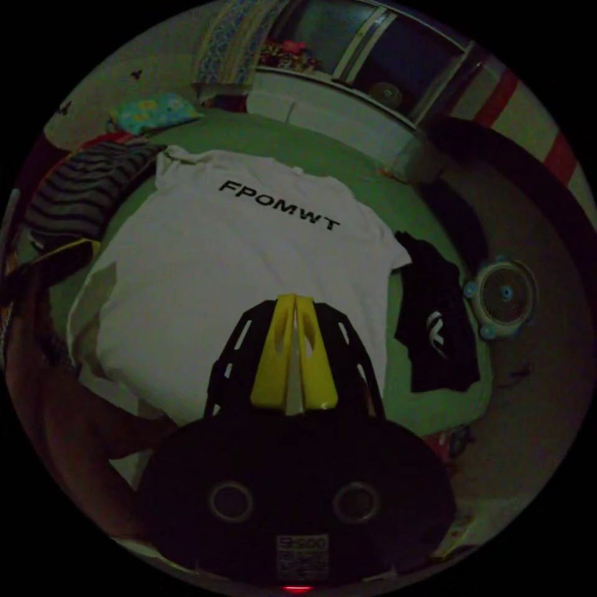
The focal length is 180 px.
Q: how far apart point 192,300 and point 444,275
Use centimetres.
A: approximately 55.9 cm
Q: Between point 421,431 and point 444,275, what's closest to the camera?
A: point 421,431
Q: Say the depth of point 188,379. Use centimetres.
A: approximately 20.2 cm
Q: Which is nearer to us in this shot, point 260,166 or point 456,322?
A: point 456,322
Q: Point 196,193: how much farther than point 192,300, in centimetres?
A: approximately 9.0 cm
